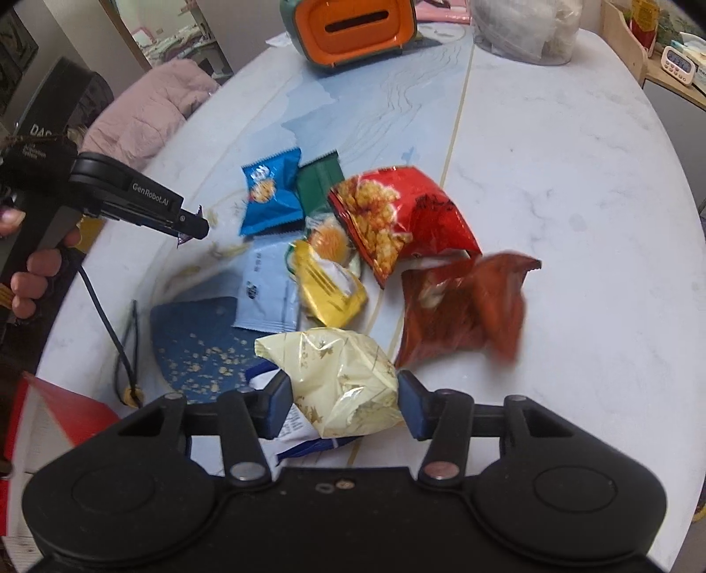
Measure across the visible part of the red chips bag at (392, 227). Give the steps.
True size: about 7.4 cm
Edge pixels: (356, 249), (447, 195)
Size in the image = sqrt((447 - 356)^2 + (249 - 195)^2) = 106 px
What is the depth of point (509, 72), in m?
0.35
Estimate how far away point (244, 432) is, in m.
0.07
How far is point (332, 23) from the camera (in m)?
0.35
